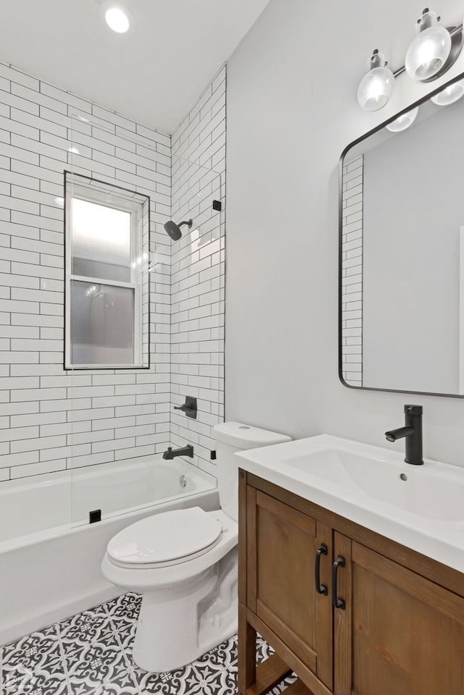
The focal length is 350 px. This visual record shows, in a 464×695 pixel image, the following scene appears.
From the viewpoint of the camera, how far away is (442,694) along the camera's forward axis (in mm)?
625

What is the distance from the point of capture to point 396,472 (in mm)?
1019

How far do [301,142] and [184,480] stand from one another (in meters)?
1.95

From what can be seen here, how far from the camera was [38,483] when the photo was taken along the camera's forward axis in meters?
2.19

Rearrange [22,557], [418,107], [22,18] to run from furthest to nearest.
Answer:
[22,18] > [22,557] > [418,107]

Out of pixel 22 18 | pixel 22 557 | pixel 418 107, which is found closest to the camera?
pixel 418 107

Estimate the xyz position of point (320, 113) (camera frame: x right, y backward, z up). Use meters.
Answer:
(0.37, -1.45, 0.98)

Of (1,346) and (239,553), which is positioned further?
(1,346)

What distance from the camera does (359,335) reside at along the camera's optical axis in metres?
1.27

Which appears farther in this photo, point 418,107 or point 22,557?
point 22,557

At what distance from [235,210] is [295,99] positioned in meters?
0.61

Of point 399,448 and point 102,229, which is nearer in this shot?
point 399,448

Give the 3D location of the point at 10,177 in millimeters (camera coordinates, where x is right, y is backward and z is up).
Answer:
(-1389, -2166, 1071)

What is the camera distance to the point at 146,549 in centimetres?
133

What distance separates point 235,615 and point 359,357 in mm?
1284

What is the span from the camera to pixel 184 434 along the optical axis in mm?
2336

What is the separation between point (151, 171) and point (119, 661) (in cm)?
288

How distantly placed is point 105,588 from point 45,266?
1.91 meters

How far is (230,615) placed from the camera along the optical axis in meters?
1.54

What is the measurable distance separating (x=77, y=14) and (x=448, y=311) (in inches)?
90.9

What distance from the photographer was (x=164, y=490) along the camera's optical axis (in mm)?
2072

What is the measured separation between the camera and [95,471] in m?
1.92

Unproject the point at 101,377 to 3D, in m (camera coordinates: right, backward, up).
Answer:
(-0.78, -2.06, -0.18)
